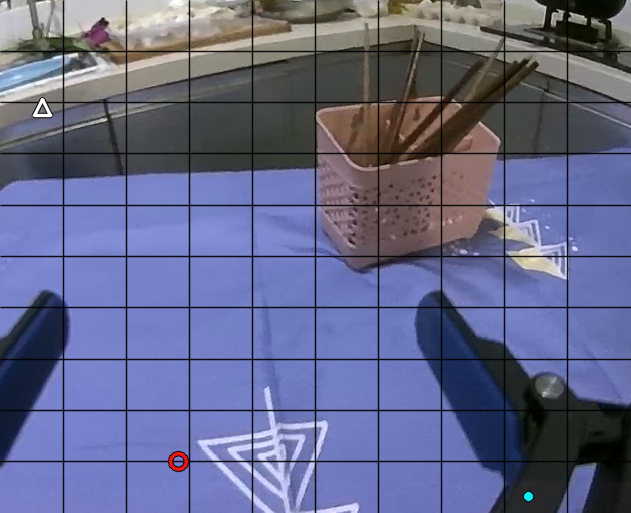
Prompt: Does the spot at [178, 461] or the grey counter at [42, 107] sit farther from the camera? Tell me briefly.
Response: That's the grey counter at [42, 107].

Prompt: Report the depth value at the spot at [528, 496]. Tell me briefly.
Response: Somewhere near 2.2 inches.

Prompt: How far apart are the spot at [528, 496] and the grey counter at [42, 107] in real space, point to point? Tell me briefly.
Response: About 29.8 inches, straight-line.

